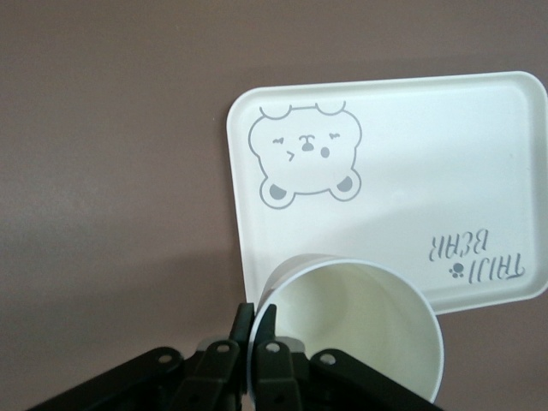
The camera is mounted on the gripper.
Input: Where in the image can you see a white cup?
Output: <360, 321>
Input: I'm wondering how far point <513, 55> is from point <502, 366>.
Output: 31.4 cm
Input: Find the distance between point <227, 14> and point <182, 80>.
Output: 6.9 cm
